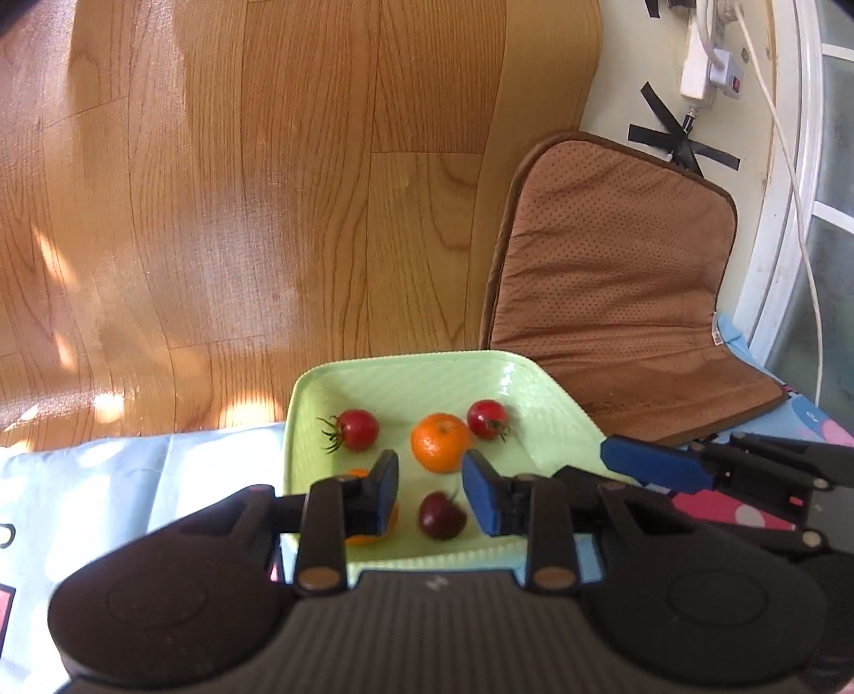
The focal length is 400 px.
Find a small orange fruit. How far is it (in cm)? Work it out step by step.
Location: (440, 439)
Edges: (410, 443), (470, 443)
Apparent size = 470 - 410 = 60 px
Physical size ≈ 3.7 cm
Distance = focal length * physical size / apparent size = 400 * 3.7 / 60 = 24.7 cm
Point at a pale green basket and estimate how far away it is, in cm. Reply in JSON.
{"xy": [553, 434], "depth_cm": 25.3}
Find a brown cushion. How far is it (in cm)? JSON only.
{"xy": [615, 244], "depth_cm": 34.3}
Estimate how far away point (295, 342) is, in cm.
32.0
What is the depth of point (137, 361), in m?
0.27
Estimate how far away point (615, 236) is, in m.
0.34
